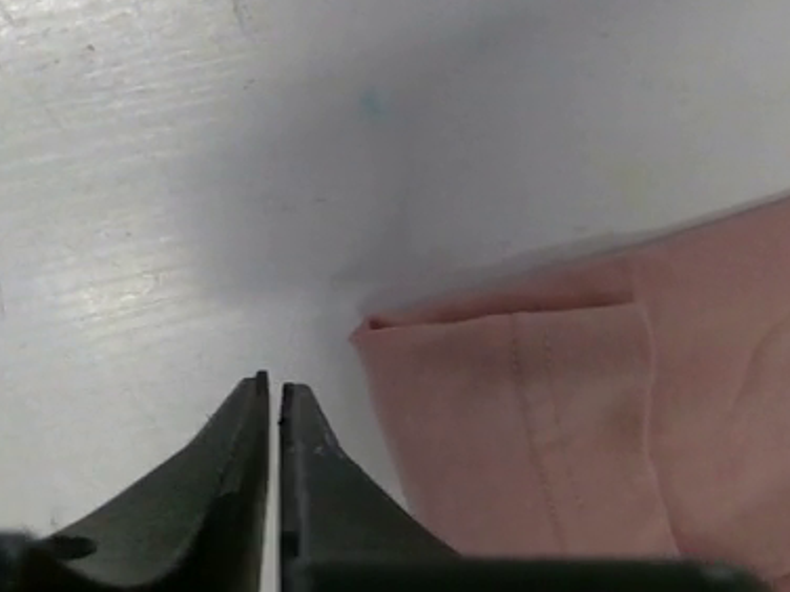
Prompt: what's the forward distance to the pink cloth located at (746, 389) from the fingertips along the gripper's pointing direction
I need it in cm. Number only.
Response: 2.7

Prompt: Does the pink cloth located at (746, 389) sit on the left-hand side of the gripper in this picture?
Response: No.

